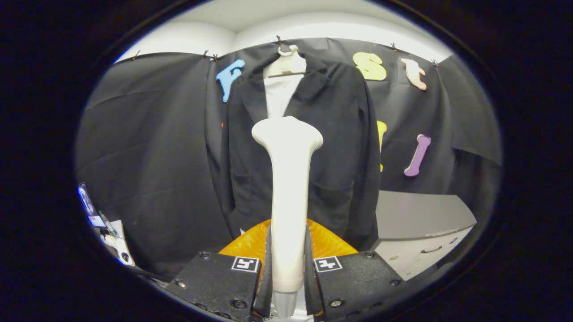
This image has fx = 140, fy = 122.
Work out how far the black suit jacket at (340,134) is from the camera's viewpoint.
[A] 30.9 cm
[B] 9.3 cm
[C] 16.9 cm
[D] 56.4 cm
[A] 30.9 cm

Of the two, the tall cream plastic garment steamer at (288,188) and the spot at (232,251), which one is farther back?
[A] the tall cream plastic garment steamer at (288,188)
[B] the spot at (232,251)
[A] the tall cream plastic garment steamer at (288,188)

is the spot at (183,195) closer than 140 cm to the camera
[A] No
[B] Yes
[B] Yes

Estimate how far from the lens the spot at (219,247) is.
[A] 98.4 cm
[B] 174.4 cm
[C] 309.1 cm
[A] 98.4 cm

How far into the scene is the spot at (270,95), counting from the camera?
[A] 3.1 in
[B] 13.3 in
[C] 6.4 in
[B] 13.3 in

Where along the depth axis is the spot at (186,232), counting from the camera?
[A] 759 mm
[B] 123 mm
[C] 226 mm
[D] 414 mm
[A] 759 mm

